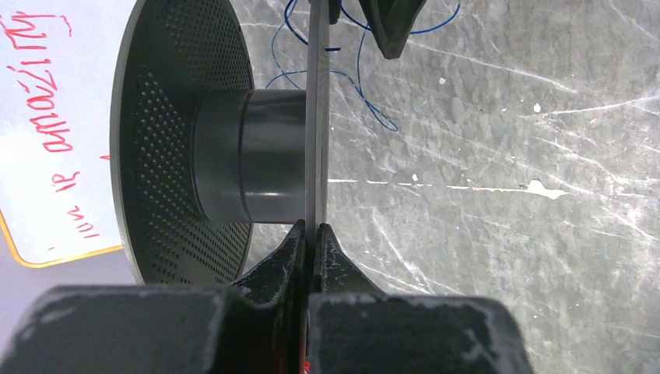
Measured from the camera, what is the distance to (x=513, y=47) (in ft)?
1.04

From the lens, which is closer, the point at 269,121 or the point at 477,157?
the point at 269,121

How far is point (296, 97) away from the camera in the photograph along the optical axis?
178mm

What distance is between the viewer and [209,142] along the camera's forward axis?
0.16 metres

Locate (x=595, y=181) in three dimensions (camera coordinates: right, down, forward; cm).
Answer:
(25.4, -0.7, 31.7)

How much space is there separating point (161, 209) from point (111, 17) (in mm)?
417

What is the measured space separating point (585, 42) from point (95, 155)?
22.47 inches

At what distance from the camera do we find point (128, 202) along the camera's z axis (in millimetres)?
121

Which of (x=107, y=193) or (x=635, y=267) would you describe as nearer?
(x=635, y=267)

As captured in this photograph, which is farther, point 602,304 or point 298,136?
point 602,304

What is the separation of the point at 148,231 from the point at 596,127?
0.37 meters

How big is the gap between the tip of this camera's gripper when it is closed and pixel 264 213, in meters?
0.04

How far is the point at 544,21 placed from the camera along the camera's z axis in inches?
11.85

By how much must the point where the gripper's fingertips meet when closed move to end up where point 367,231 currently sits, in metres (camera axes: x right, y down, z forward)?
(0.058, 0.040, 0.307)

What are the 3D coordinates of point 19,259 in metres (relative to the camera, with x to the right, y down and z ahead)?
(-0.410, 0.093, 0.439)

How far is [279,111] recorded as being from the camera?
0.17m

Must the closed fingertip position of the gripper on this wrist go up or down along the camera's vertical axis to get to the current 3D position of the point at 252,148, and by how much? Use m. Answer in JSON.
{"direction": "up", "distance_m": 0.037}

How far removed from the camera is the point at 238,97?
17.8cm

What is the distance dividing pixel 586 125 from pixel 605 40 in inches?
2.84

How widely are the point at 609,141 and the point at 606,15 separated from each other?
108 millimetres

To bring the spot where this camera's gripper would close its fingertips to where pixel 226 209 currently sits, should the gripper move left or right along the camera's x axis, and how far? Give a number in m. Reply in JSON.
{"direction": "left", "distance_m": 0.046}

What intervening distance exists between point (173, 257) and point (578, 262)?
1.261ft

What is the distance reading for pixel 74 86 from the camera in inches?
16.65

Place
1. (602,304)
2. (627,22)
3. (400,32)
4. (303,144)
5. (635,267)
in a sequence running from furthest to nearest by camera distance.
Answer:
(602,304) > (635,267) > (627,22) > (400,32) > (303,144)

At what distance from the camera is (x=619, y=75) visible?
28.7 centimetres

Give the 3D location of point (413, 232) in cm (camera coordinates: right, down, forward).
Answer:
(10.7, 5.5, 42.4)

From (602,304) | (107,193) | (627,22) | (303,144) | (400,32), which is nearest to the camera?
(303,144)
